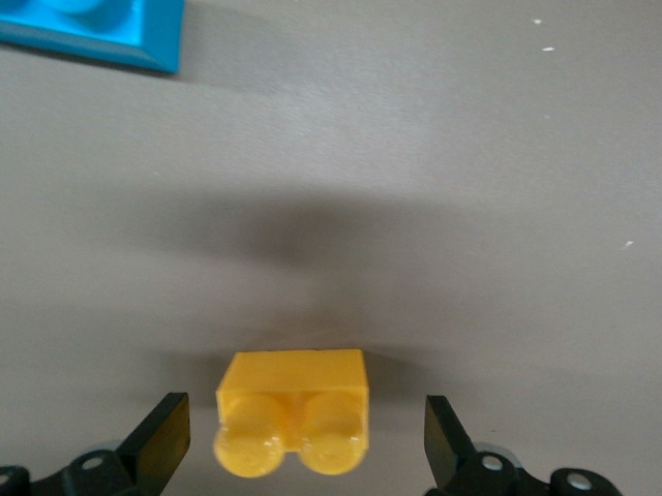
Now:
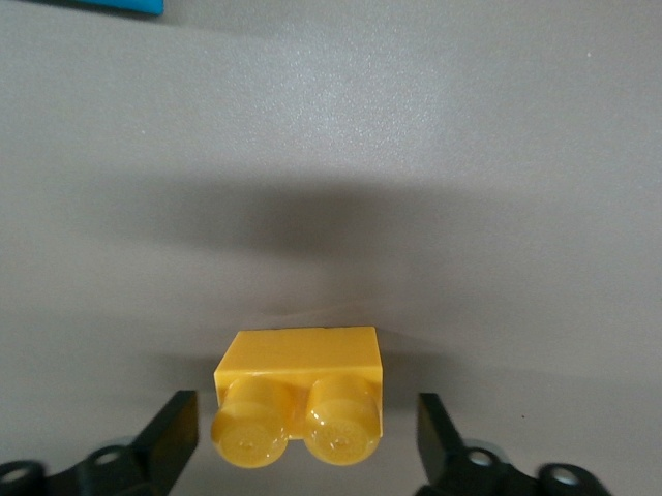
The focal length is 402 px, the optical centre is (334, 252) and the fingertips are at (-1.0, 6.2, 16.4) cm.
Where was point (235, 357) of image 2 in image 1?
[235, 377]
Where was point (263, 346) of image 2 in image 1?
[260, 368]
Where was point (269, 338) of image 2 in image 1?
[265, 359]
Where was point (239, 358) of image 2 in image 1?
[238, 378]
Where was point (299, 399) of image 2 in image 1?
[293, 415]
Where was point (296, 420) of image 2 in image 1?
[290, 434]
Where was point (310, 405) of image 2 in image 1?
[303, 421]
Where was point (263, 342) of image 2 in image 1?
[260, 364]
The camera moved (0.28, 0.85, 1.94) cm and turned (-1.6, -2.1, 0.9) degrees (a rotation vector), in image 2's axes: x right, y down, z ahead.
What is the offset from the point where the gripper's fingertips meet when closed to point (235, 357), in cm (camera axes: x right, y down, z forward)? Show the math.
Match in image 1: (235, 377)
Lens distortion: small
Without the rotation = (235, 377) rotated by (1.6, 2.1, -0.9) degrees = (253, 365)
Parallax in x = 253 − 235 = 18 px
Pixels from centre = 253 − 334 = -81 px
Depth = (focal length × move right − pixels from centre × move ahead) ÷ parallax = (402 × 0.28 − (-81) × 1.94) ÷ 18 = (112.56 − (-157.14)) ÷ 18 = 269.7 ÷ 18 = 15.0 cm
Right of the camera = (x − centre x) × depth ÷ focal length = (235 − 334) × 15.0 ÷ 402 = -3.7 cm
Down from the camera = (y − centre y) × depth ÷ focal length = (357 − 252) × 15.0 ÷ 402 = 3.9 cm
From the fingertips = (right, down, depth) − fingertips = (-3.7, 3.9, 15.0) − (-1.0, 6.2, 16.4) = (-2.7, -2.3, -1.4) cm
Would the fingertips close on that exact spot? no
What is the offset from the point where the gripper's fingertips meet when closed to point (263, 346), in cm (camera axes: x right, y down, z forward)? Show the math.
Match in image 1: (260, 368)
Lens distortion: small
Without the rotation = (260, 368) rotated by (1.6, 2.1, -0.9) degrees = (277, 356)
Parallax in x = 277 − 263 = 14 px
Pixels from centre = 277 − 334 = -57 px
Depth = (focal length × move right − pixels from centre × move ahead) ÷ parallax = (402 × 0.28 − (-57) × 1.94) ÷ 14 = (112.56 − (-110.58)) ÷ 14 = 223.14 ÷ 14 = 15.9 cm
Right of the camera = (x − centre x) × depth ÷ focal length = (263 − 334) × 15.9 ÷ 402 = -2.8 cm
Down from the camera = (y − centre y) × depth ÷ focal length = (346 − 252) × 15.9 ÷ 402 = 3.7 cm
From the fingertips = (right, down, depth) − fingertips = (-2.8, 3.7, 15.9) − (-1.0, 6.2, 16.4) = (-1.8, -2.5, -0.5) cm
Would the fingertips close on that exact spot? no
